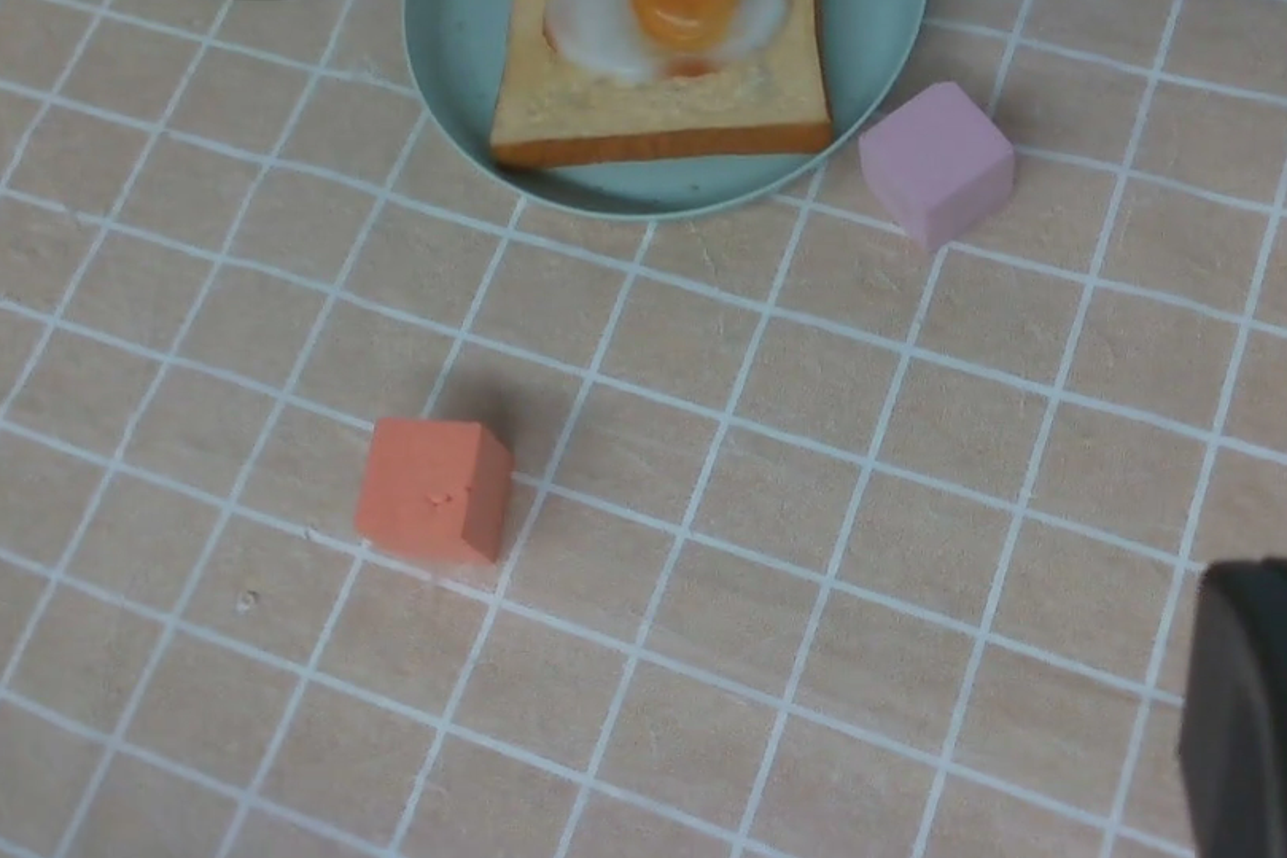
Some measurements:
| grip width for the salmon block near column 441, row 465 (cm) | 4.4 |
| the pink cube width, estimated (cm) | 4.2 |
